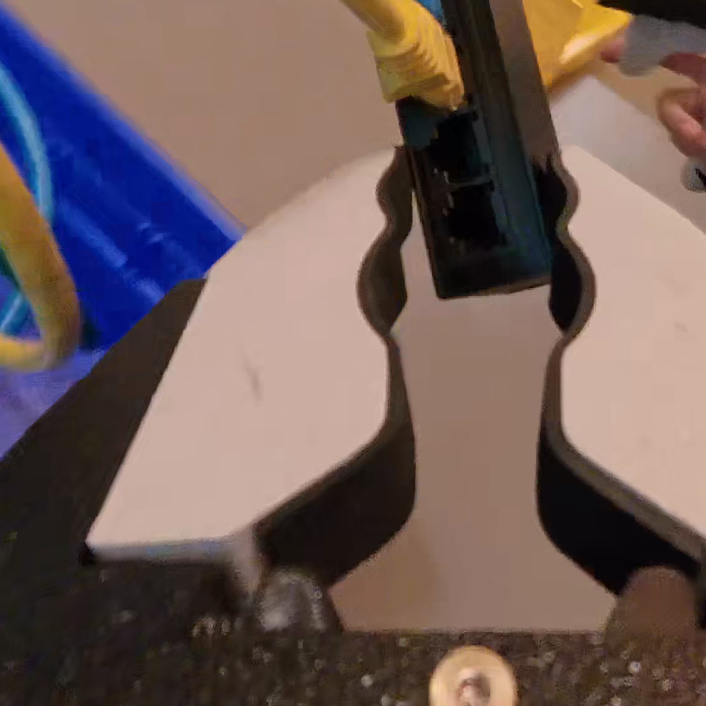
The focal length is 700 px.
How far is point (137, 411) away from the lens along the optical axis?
0.082m

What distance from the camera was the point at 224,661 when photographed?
59 mm

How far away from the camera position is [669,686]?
52mm

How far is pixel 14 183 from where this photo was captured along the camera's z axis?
9.1 centimetres

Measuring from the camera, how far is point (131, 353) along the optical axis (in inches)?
3.50

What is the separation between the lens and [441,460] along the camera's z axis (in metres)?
0.365

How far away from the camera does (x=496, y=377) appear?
40.4cm
